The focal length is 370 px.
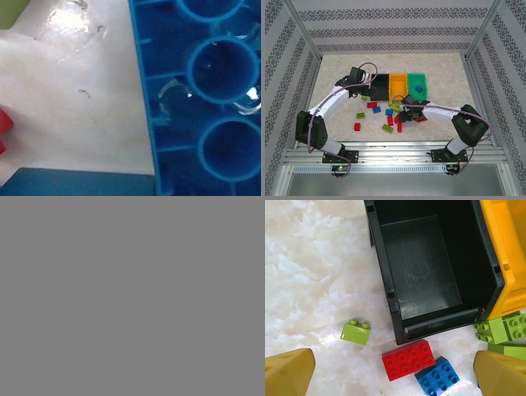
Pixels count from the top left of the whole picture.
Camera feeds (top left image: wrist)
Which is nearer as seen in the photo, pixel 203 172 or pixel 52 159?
pixel 203 172

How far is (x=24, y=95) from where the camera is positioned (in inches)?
3.96

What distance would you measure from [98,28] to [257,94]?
0.041 meters

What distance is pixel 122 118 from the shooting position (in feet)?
0.330

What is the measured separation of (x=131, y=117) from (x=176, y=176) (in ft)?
0.077

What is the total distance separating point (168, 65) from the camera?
0.087 metres

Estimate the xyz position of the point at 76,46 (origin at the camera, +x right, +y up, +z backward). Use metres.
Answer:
(-0.015, 0.014, -0.098)

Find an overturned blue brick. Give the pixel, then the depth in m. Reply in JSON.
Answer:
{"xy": [228, 59], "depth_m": 0.083}

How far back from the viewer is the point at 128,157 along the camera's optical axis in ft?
0.335

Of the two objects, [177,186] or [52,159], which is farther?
[52,159]

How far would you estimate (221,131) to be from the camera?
8.4cm

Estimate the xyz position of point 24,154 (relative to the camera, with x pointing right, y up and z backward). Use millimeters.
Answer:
(-30, -16, -103)

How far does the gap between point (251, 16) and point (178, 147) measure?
0.033 meters

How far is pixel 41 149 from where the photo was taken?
10.3 centimetres

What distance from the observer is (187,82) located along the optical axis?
0.078 m

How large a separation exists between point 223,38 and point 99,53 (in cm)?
3.5

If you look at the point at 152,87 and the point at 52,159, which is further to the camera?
the point at 52,159

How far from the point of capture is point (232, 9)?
0.237 feet
